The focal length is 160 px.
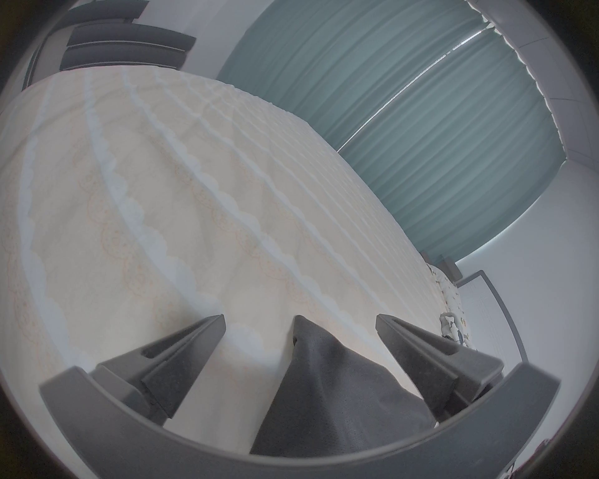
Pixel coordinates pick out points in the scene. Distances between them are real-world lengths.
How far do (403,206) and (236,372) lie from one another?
1668 millimetres

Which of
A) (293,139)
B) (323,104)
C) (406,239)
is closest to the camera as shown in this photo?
(293,139)

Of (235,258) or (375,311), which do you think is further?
(375,311)

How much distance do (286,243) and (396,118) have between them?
1.527m

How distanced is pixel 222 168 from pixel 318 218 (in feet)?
0.482

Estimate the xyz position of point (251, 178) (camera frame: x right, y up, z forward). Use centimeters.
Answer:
(-5.7, 7.4, 18.5)

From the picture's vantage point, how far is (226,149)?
0.185m

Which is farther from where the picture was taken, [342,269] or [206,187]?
[342,269]

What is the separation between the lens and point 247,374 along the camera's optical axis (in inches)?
3.00

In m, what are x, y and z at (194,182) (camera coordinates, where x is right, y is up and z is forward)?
(-0.094, 0.052, 0.125)

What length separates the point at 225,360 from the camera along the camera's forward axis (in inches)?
2.91

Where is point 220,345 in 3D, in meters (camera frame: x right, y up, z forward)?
(-0.045, -0.061, 0.078)

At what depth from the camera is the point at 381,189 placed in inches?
52.85

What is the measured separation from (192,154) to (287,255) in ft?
0.481

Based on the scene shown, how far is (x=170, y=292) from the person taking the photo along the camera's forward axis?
7.5cm

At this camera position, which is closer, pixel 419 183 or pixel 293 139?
pixel 293 139

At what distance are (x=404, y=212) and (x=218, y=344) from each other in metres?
1.685

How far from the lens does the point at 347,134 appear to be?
1214 mm

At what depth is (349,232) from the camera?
0.969 ft

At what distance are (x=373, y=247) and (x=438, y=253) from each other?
173.4 centimetres

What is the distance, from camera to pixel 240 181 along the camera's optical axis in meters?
0.169

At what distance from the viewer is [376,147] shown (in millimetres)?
1183

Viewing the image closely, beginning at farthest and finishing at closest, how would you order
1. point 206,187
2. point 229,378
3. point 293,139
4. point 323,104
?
point 323,104 → point 293,139 → point 206,187 → point 229,378
